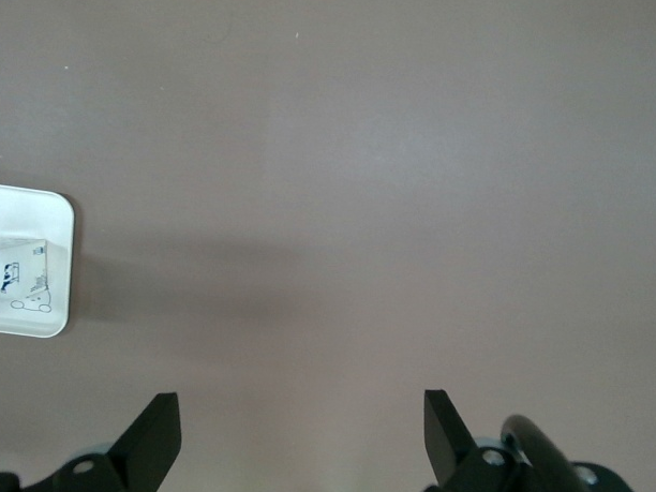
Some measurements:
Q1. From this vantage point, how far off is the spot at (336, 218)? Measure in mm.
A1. approx. 613 mm

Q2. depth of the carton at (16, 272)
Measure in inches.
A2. approx. 24.0 in

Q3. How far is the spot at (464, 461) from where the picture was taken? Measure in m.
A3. approx. 0.109 m

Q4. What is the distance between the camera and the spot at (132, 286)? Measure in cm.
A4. approx. 62.3 cm

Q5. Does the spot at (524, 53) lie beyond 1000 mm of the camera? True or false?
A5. false

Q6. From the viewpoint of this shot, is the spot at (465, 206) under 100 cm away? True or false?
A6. true

